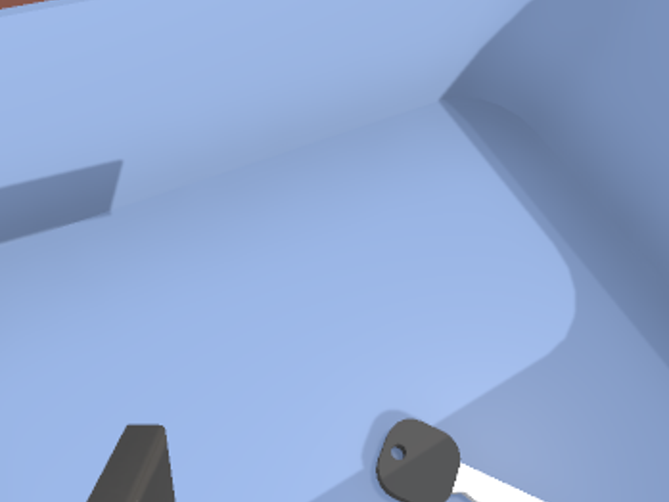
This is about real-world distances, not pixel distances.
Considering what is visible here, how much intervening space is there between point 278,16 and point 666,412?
160 millimetres

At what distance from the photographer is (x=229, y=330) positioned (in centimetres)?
20.0

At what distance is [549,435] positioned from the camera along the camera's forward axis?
200 millimetres

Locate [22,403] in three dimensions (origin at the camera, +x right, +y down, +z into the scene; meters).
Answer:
(-0.075, 0.036, 0.181)

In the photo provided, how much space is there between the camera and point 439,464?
0.615 feet

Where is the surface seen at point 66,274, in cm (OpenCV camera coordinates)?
(-7.3, 0.6, 20.0)

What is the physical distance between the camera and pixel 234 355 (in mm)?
197

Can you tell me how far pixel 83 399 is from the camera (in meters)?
0.184

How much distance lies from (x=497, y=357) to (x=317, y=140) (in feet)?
0.303

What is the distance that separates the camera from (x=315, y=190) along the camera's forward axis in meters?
0.229

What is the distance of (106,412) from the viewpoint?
18.3cm

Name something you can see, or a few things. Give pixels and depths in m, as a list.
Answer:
- key (445, 476): 0.186 m
- bin (340, 286): 0.213 m

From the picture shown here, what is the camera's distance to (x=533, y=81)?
250 mm
